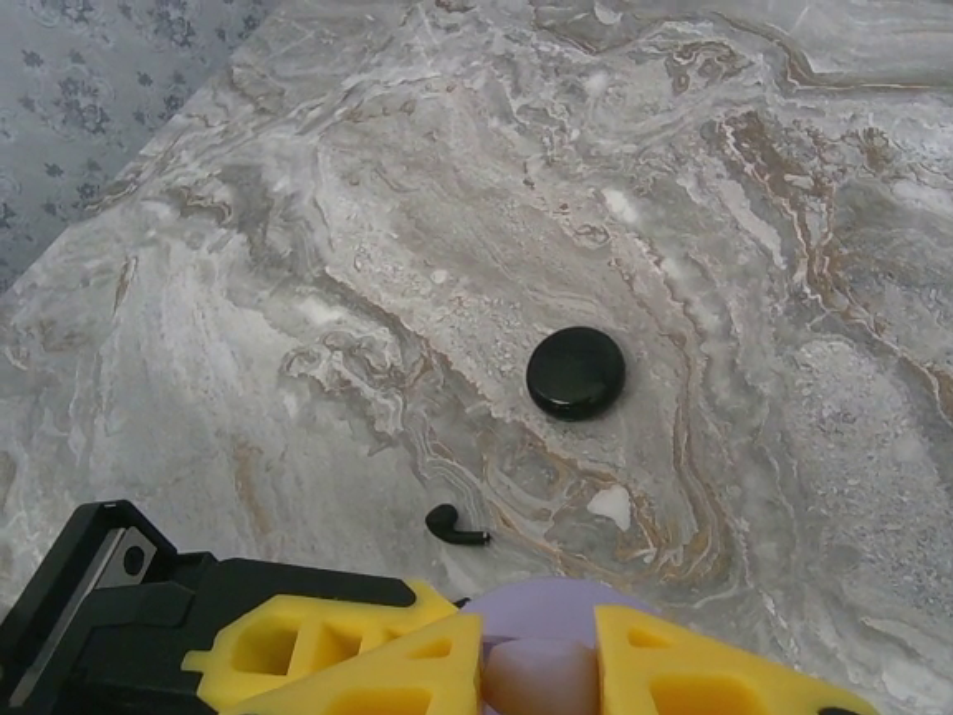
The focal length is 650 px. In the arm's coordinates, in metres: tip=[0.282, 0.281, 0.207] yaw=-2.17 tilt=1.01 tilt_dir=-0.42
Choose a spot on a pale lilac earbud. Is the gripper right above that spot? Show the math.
Pale lilac earbud: pixel (538, 682)
Going straight down, the gripper lands at: (539, 642)
Error right in the picture ≈ 0.002 m
Error up in the picture ≈ -0.006 m
Picture right, in the arm's axes = (cos(yaw), sin(yaw)) = (cos(-2.17), sin(-2.17)) = (-0.564, -0.826)
Picture up, in the arm's axes = (-sin(yaw), cos(yaw)) = (0.826, -0.564)
Move = error right · picture right + error up · picture up = 0.002 · (-0.564, -0.826) + (-0.006) · (0.826, -0.564) = (-0.006, 0.002) m
Goal = tip + move = (0.282, 0.281) + (-0.006, 0.002) = (0.276, 0.283) m
Distance to move = √((-0.006)² + 0.002²) = 0.006 m
Lined up (within 0.02 m)? 0.006 < 0.02, so yes
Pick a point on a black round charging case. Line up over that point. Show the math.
Black round charging case: pixel (578, 373)
Going straight down, the gripper lands at: (539, 642)
Error right in the picture ≈ -0.024 m, ignoring height (the point only appears right of the landing spot because of the viewpoint)
Error up in the picture ≈ 0.149 m
Picture right, in the arm's axes = (cos(yaw), sin(yaw)) = (cos(-2.17), sin(-2.17)) = (-0.564, -0.826)
Picture up, in the arm's axes = (-sin(yaw), cos(yaw)) = (0.826, -0.564)
Move = error right · picture right + error up · picture up = -0.024 · (-0.564, -0.826) + 0.149 · (0.826, -0.564) = (0.137, -0.064) m
Goal = tip + move = (0.282, 0.281) + (0.137, -0.064) = (0.419, 0.217) m
Distance to move = √(0.137² + (-0.064)²) = 0.151 m
Already lined up (within 0.02 m)? 0.151 ≥ 0.02, so no
